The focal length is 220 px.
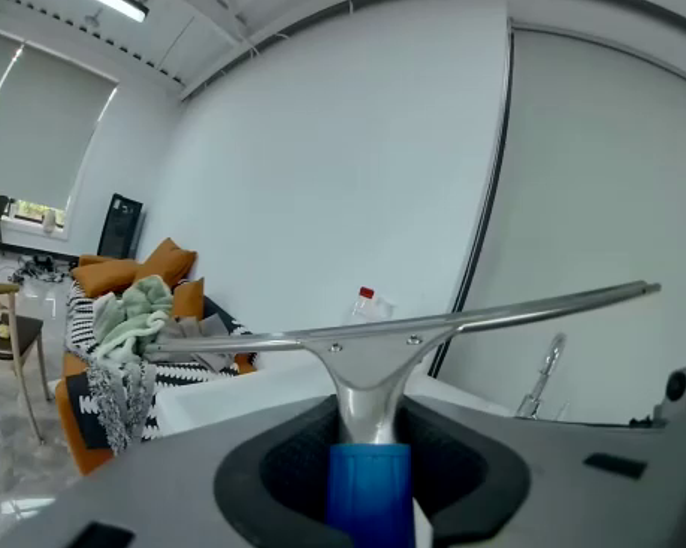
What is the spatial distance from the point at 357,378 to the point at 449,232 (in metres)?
0.57

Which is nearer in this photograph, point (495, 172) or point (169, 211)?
point (495, 172)

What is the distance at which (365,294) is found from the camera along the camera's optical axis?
1.616 feet

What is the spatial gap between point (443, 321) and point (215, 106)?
2731 millimetres

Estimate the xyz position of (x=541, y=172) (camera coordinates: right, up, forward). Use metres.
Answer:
(0.681, 0.368, 0.582)

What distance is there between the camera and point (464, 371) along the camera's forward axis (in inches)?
25.21

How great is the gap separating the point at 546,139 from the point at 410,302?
80.7cm

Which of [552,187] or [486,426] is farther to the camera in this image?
[552,187]

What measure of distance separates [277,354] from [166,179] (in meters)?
2.59

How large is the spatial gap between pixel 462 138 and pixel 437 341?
0.73 meters

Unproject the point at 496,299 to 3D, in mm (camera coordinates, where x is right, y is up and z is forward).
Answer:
(490, -79, 623)

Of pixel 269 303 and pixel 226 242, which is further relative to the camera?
pixel 226 242

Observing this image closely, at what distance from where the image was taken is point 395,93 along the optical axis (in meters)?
0.74

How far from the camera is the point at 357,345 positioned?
10.5cm

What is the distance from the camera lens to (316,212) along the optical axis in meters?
0.83

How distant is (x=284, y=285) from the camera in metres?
0.86

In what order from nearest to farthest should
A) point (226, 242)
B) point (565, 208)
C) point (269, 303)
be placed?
point (565, 208) < point (269, 303) < point (226, 242)

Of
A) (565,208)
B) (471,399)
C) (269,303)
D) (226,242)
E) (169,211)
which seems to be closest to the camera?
(471,399)

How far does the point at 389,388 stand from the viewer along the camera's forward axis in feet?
0.27

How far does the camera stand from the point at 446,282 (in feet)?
1.81

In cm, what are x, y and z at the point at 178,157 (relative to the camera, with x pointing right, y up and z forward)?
(-182.3, 128.5, 208.8)

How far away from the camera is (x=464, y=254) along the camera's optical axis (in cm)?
53.7

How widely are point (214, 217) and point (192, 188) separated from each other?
0.63 metres
